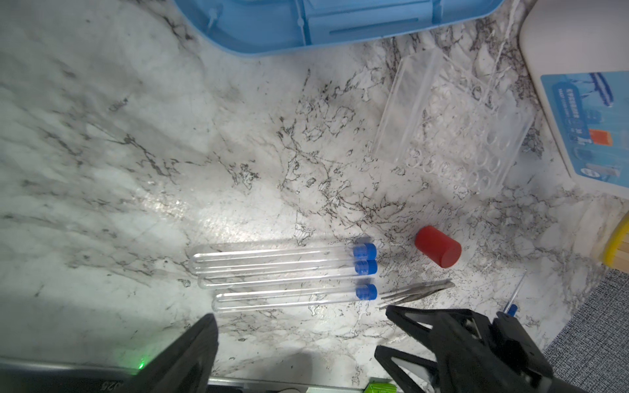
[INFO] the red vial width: 28 mm
